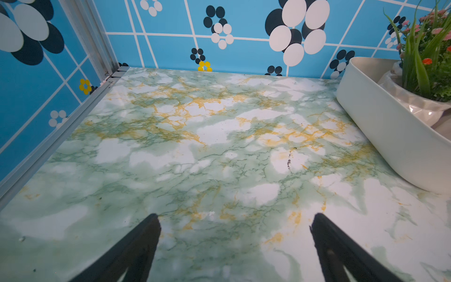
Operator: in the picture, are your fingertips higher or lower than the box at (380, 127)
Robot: The fingertips are lower in the picture.
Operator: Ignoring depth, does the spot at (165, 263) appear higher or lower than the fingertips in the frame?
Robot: In the frame, the spot at (165, 263) appears lower than the fingertips.
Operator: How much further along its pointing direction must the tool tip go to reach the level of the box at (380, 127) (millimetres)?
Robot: 157 millimetres or so.
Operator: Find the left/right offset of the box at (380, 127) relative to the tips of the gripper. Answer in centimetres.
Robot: It's 22.8 centimetres to the right.
